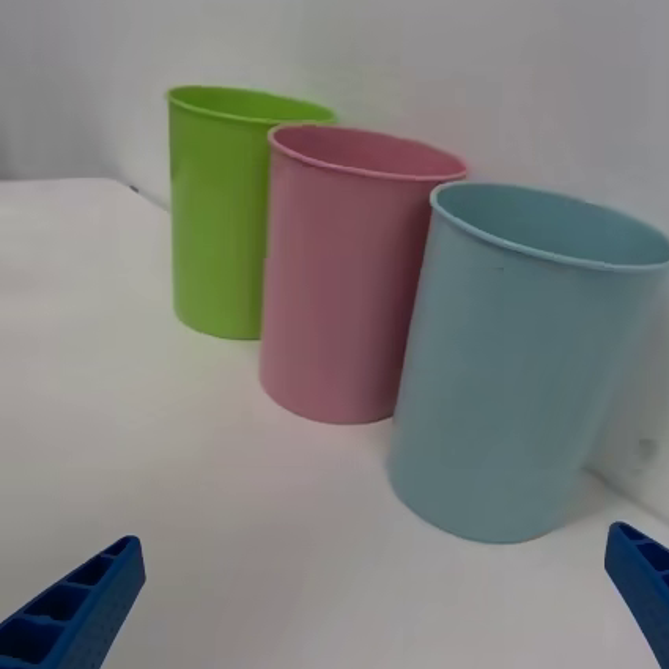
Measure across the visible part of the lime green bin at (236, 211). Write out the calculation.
Physical span ≈ 26.2 cm
Opposite edges: (236, 338), (253, 90)
Span in pixels = √((253 − 236)² + (338 − 90)²) = 249 px
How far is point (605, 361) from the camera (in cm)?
37.5
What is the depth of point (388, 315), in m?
0.497
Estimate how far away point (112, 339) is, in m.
0.609
